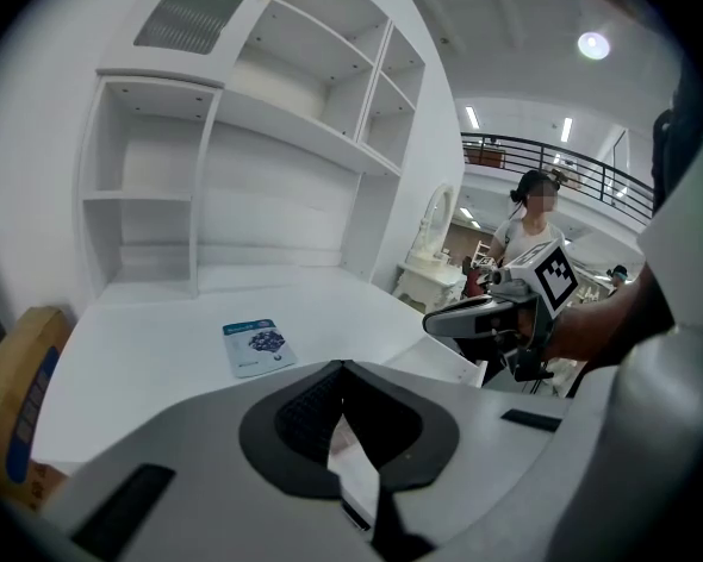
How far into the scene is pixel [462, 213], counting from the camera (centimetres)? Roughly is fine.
Around 477 cm

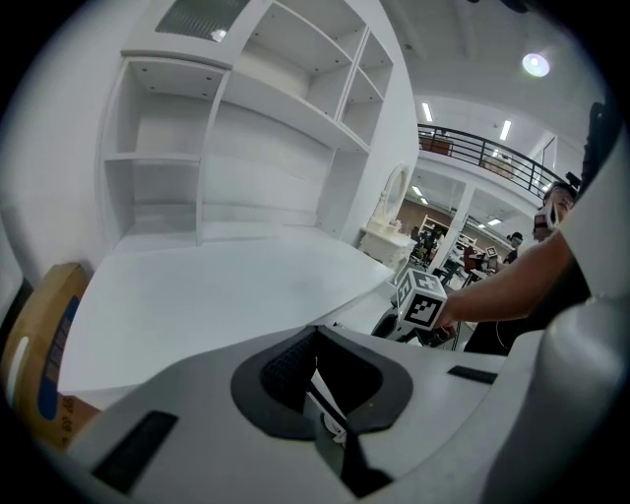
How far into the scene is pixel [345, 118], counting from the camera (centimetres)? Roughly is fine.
Around 71 cm

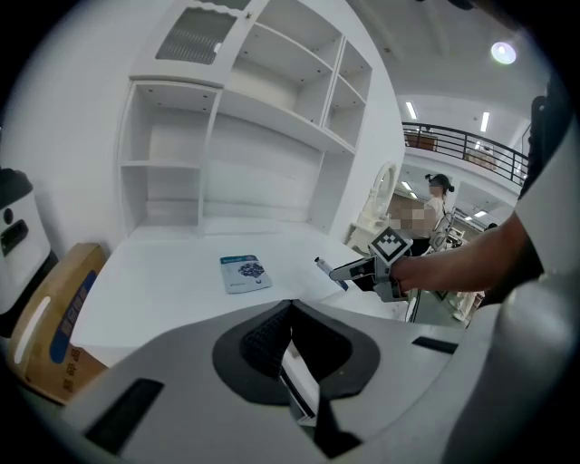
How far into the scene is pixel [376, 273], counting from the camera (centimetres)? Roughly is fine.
Around 25 cm

